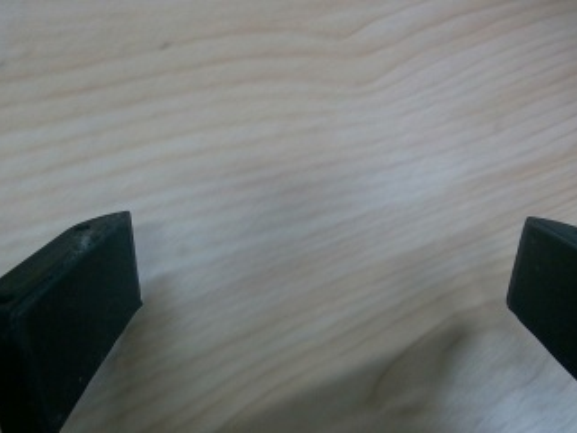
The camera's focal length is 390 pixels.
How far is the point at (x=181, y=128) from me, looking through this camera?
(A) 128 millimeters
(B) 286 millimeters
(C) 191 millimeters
(A)
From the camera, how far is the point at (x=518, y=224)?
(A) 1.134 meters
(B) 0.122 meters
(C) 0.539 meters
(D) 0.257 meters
(B)
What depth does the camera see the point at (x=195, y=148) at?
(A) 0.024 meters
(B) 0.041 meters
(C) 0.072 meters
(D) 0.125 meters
(D)
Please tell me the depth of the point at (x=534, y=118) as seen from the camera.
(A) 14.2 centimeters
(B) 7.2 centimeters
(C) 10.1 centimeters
(A)
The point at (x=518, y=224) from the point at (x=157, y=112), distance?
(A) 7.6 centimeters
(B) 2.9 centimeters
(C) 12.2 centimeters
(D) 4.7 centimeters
(C)
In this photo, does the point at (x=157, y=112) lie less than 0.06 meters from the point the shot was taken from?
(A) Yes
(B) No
(B)
